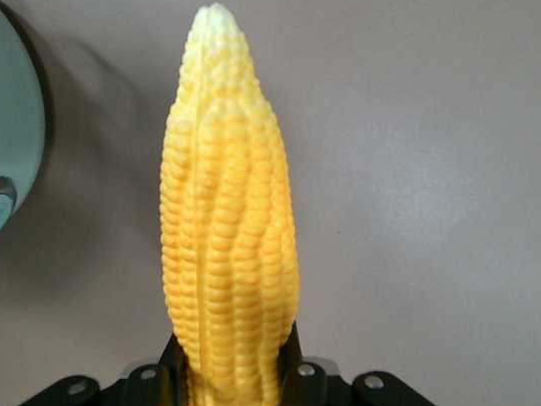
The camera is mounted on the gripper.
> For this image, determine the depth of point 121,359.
377 millimetres.
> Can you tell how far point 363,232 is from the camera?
339 millimetres.
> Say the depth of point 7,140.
270 millimetres.
